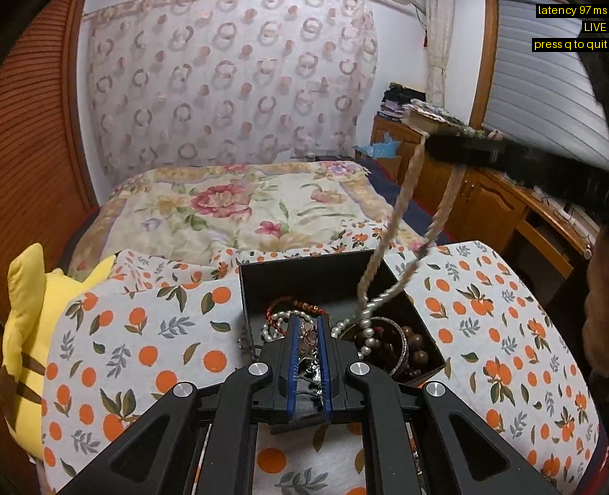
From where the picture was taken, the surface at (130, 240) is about 66 cm away.
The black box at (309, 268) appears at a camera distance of 22 cm.
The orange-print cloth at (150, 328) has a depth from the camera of 20 cm.
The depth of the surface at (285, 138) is 188 cm.
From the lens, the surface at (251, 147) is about 184 cm away.
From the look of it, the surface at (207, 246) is 70 cm from the camera.
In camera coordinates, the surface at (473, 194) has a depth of 119 cm.
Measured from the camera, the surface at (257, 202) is 96 cm away.
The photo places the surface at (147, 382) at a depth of 15 cm.
